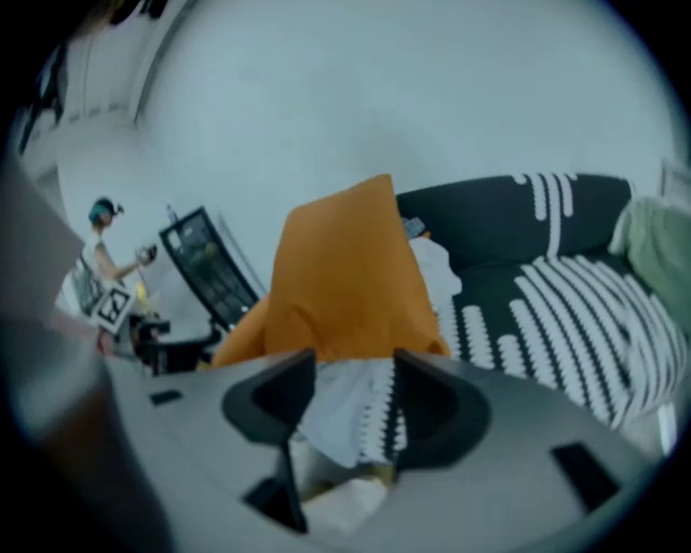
(1) What's the distance from my viewpoint to the spot at pixel column 439, row 258? (in centimetres) No need to be exact. Spell it out.
Solution: Forty-six centimetres
(2) What's farther from the viewpoint: the spot at pixel column 401, row 189 or the spot at pixel column 273, row 251?
Solution: The spot at pixel column 273, row 251
(3) What depth does the camera see the spot at pixel column 481, row 296 at? (in centimetres) No need to be exact. Spell it out.
Solution: Thirty-eight centimetres
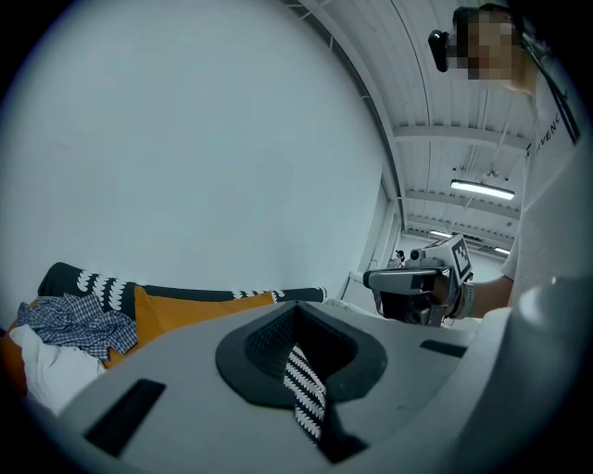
(4) What's the distance from my viewpoint to the spot at pixel column 272, row 290? (in centimetres) No need to be exact. Spell it out.
Solution: Seventy-six centimetres
(5) What's farther from the viewpoint: the spot at pixel column 226, row 279 or the spot at pixel column 352, row 166?
Solution: The spot at pixel column 352, row 166
(6) What depth does the camera see the spot at pixel column 360, row 221 at? (in centimetres) No need to be exact. Spell it out.
Solution: One hundred forty-six centimetres
